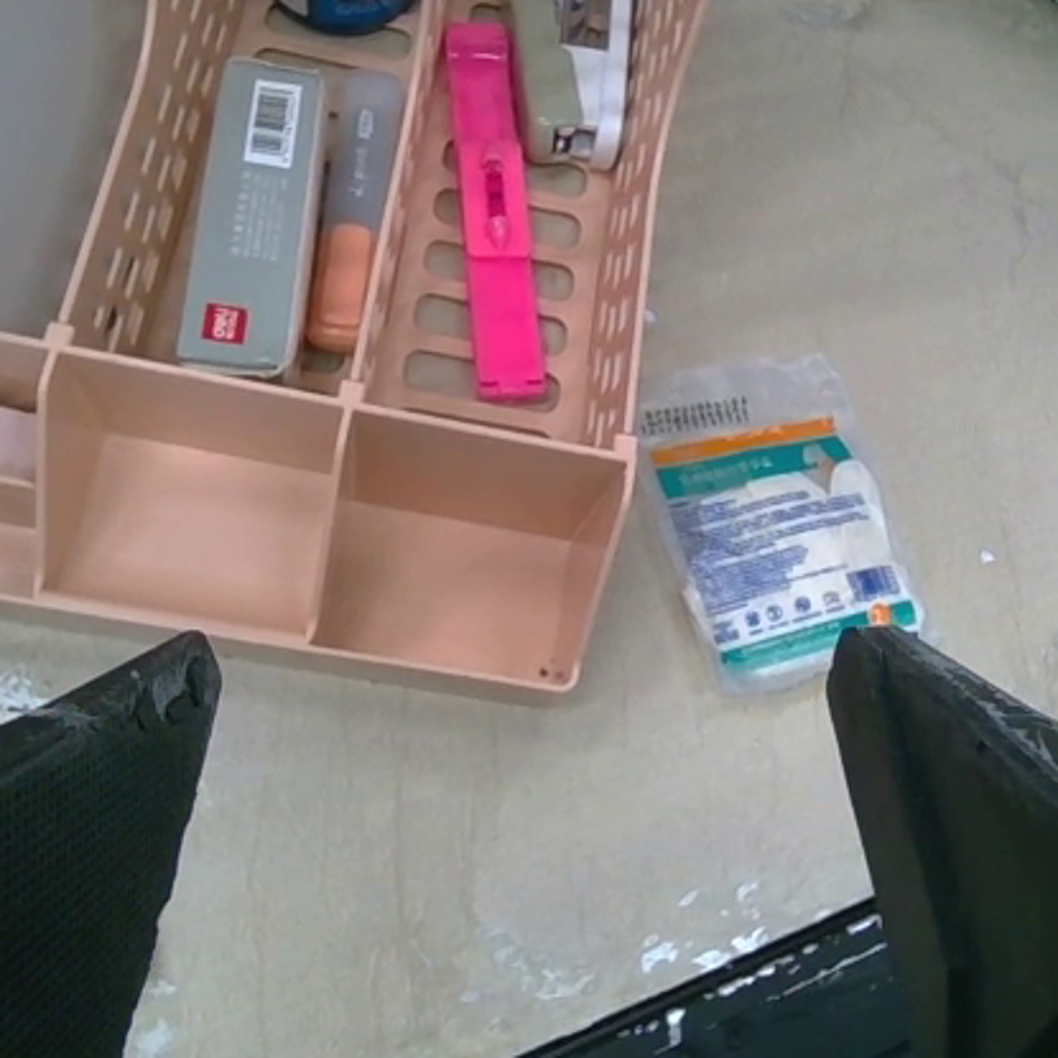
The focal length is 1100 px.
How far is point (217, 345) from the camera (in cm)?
33.3
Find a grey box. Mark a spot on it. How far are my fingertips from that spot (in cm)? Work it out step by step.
Where the fingertips would meet: pixel (545, 652), depth ≈ 14.8 cm
Grey box: pixel (251, 251), depth ≈ 34.5 cm
Forward = object depth − fingertip depth = 34.5 − 14.8 = 19.7 cm
Right of the fingertips ≈ -10.3 cm
Down from the fingertips ≈ -9.3 cm
Distance = √(forward² + right² + down²) = √(19.7² + (-10.3)² + (-9.3)²) = 24.1 cm
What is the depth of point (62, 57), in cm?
33.1
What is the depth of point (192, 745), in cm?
14.0
